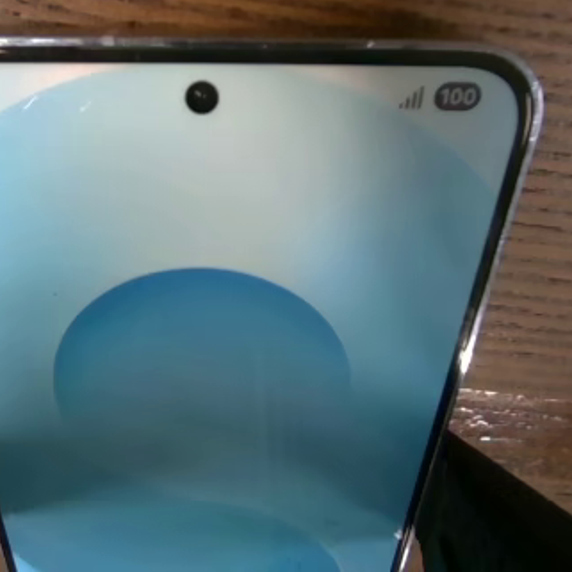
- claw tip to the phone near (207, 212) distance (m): 0.050
